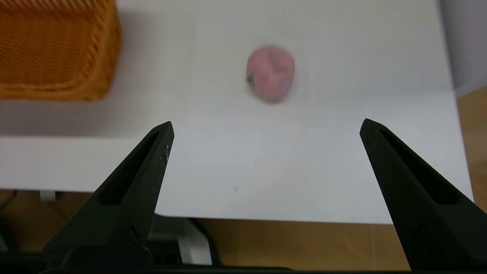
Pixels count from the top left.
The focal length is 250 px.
The width of the peach seen at x=270, y=73 is 6 cm.
The peach seen at x=270, y=73 appears at a camera distance of 28 cm.
